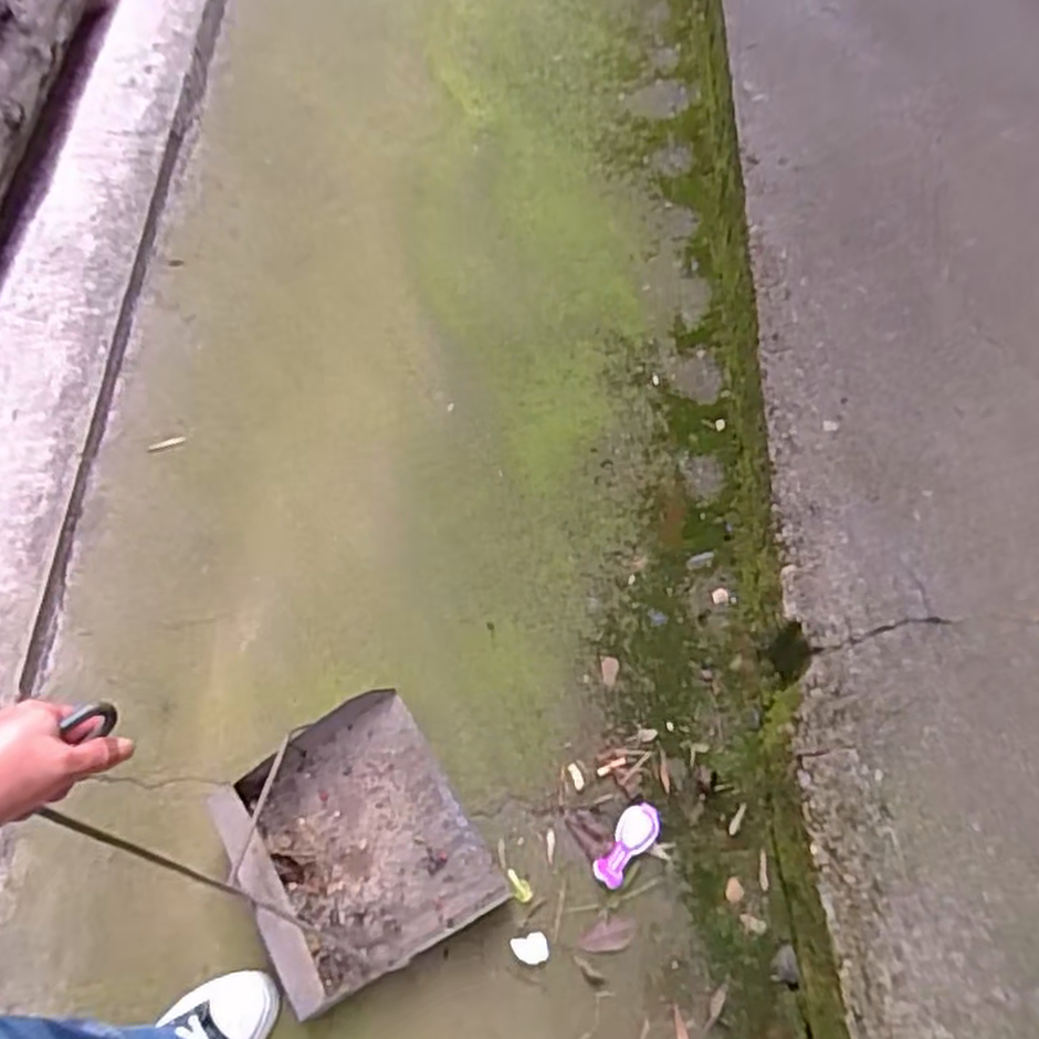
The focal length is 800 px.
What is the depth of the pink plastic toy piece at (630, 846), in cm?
101.0
